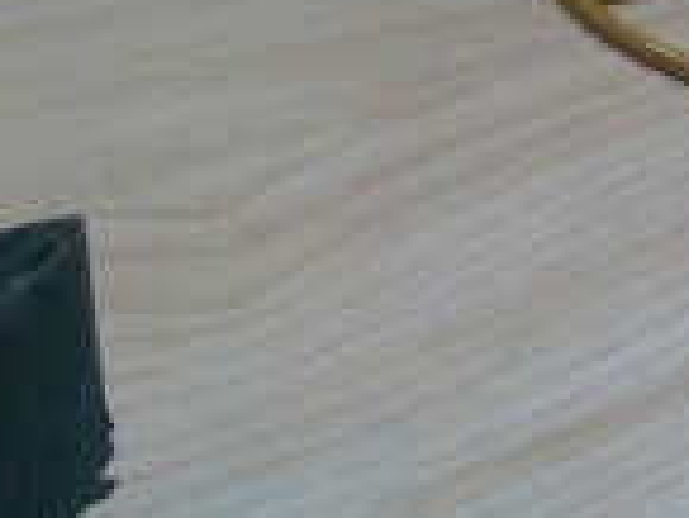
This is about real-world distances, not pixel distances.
Question: Report the point-to-point distance between the spot at pixel (x=667, y=415) and the spot at pixel (x=216, y=320). No need to be exact. Use a full sentence.
Answer: The actual distance between the spot at pixel (x=667, y=415) and the spot at pixel (x=216, y=320) is close to 77 mm.

Question: From this vantage point, how far off is the spot at pixel (x=667, y=415)? No need to be exact. Use a full sentence.
Answer: Relative to the camera, the spot at pixel (x=667, y=415) sits at a depth of 157 mm.

Question: How far do you reckon the spot at pixel (x=68, y=125) is from the spot at pixel (x=449, y=439)? No need to be exact. Use a full sentence.
Answer: The direct distance between the spot at pixel (x=68, y=125) and the spot at pixel (x=449, y=439) works out to 115 mm.

Question: Could you estimate how far the spot at pixel (x=68, y=125) is from the camera? No need to be exact. Use a full sentence.
Answer: Judging by eye, the spot at pixel (x=68, y=125) is 226 mm from the camera.

Question: Tell me how far into the scene the spot at pixel (x=334, y=7) sits, measured from the camera. No need to be exact. Use a full sentence.
Answer: In this image, the depth of the spot at pixel (x=334, y=7) is roughly 256 mm.

Question: What's the camera depth reading for the spot at pixel (x=216, y=320)? No need to be exact. Use a full sentence.
Answer: The spot at pixel (x=216, y=320) has a depth from the camera of 180 mm.

Question: Could you estimate how far the spot at pixel (x=449, y=439) is from the camera? No need to be exact. Use a full sentence.
Answer: The spot at pixel (x=449, y=439) has a depth from the camera of 158 mm.

Question: What's the depth to the spot at pixel (x=73, y=121)? No need to be exact. Use a full sentence.
Answer: From where the picture was taken, the spot at pixel (x=73, y=121) is about 227 mm away.

